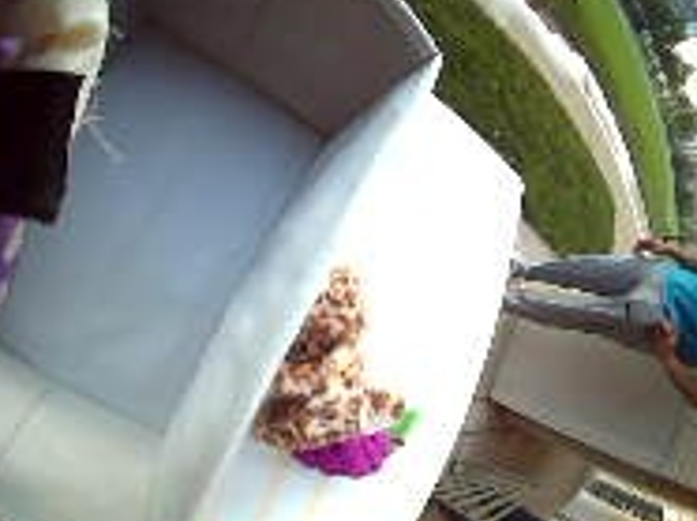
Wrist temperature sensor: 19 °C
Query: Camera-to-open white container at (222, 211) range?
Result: 22.3 cm
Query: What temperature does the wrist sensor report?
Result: The wrist sensor reports 19 °C.
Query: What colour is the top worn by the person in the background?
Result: The person's top is blue.
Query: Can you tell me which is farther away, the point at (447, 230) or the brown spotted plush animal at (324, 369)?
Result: The point at (447, 230)
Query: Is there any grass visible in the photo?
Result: Yes, there is.
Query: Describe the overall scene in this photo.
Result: A large open white container fills much of the view, with a brown spotted item and a bright magenta bumpy object on the white surface beside it. In the background, a person stands near a curved path and green grass. The view is tilted, so the person appears sideways.
